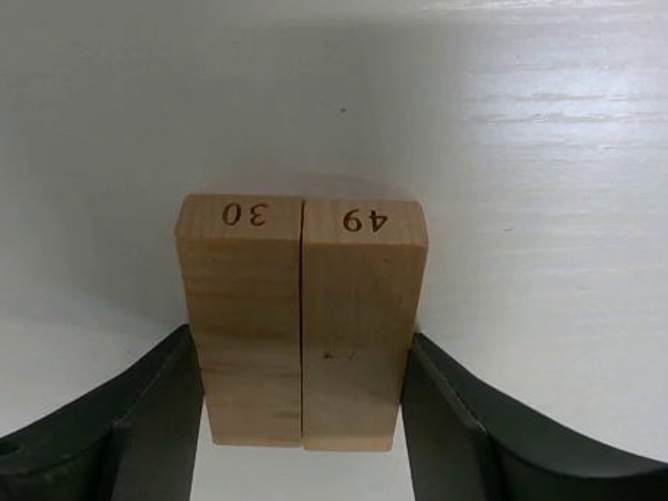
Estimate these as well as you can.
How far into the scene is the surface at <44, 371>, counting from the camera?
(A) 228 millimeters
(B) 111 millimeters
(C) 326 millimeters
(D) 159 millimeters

D

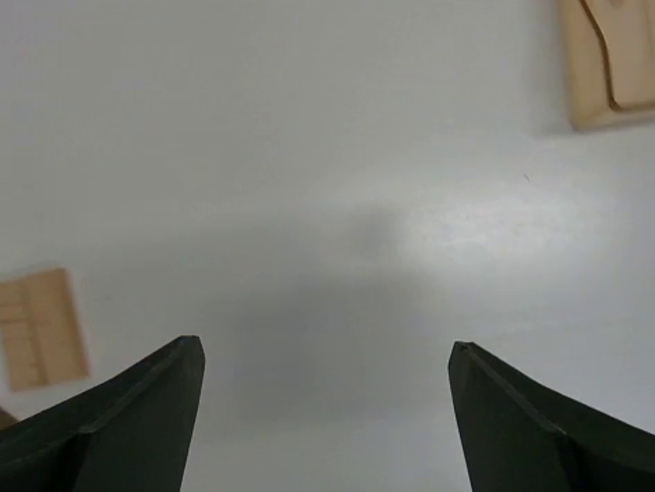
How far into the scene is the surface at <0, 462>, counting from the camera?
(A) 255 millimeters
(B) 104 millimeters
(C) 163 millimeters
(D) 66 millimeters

D

